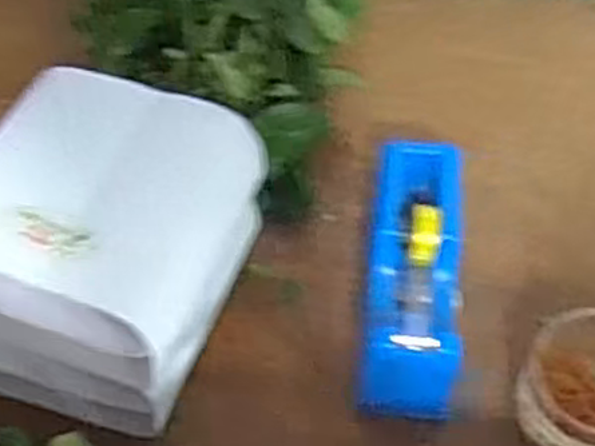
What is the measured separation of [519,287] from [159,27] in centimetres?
35.4

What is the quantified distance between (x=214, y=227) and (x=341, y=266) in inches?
5.86

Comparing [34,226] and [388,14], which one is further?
[388,14]

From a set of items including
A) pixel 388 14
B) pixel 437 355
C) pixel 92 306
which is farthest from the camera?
pixel 388 14

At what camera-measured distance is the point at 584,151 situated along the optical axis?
867mm

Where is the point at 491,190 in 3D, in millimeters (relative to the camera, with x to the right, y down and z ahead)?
(166, -27, 849)

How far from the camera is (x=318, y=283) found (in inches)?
30.49

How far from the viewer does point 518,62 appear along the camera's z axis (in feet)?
3.021

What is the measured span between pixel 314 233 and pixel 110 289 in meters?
0.249

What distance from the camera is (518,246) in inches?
32.20

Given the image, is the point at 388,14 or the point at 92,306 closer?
the point at 92,306

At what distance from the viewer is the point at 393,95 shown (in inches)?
35.54

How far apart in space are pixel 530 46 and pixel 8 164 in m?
0.529

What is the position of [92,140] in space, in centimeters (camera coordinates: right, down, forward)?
(-14.2, -5.7, 64.4)

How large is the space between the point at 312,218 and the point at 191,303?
0.647ft

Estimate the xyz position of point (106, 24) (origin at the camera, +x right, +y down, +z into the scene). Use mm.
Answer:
(-167, -172, 820)

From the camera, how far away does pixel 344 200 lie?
2.717 ft

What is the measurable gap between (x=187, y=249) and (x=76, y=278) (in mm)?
86

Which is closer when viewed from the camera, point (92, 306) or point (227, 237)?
point (92, 306)

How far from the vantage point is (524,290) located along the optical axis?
77.1 centimetres

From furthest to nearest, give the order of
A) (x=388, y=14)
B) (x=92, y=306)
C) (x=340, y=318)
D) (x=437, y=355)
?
1. (x=388, y=14)
2. (x=340, y=318)
3. (x=437, y=355)
4. (x=92, y=306)

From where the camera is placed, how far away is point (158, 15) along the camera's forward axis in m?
0.761

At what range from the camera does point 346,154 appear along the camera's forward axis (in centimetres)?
86.2
